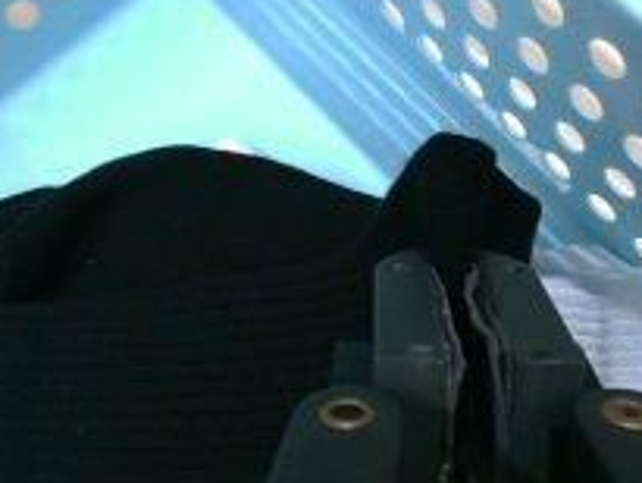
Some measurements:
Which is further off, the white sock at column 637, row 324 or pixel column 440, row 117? pixel column 440, row 117
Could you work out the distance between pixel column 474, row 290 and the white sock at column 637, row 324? 6.0 centimetres
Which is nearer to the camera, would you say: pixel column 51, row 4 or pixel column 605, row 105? pixel column 605, row 105
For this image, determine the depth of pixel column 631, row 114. 12.3 centimetres
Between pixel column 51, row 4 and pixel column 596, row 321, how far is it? 17.2 centimetres
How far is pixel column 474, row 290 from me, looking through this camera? 10.1 centimetres
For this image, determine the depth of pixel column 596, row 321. 14.4 centimetres
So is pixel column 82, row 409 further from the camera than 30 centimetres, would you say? no
